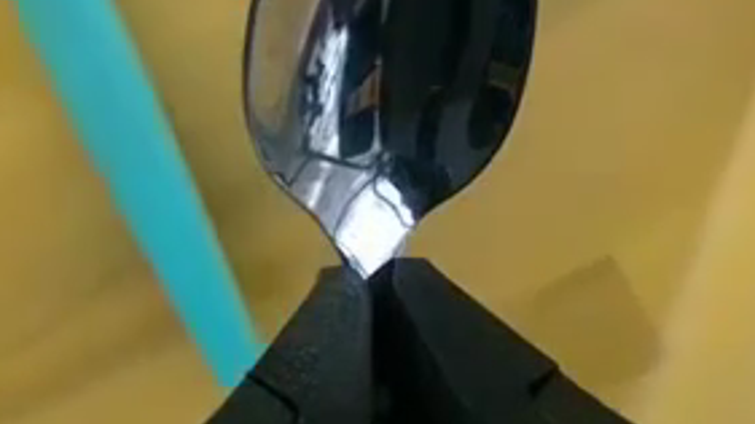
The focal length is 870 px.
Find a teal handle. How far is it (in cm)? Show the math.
Location: (122, 138)
Edges: (91, 162), (170, 122)
Apparent size = √((170 − 91)² + (162 − 122)²) = 89 px
True size ≈ 1.7 cm
Depth = focal length × true size ÷ apparent size = 870 × 1.7 ÷ 89 = 16.6 cm
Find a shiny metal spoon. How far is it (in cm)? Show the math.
Location: (390, 20)
Edges: (254, 1), (531, 57)
Apparent size = √((531 − 254)² + (57 − 1)²) = 283 px
True size ≈ 3.7 cm
Depth = focal length × true size ÷ apparent size = 870 × 3.7 ÷ 283 = 11.4 cm
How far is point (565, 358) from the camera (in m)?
0.16
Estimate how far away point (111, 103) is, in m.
0.17
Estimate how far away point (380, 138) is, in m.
0.11
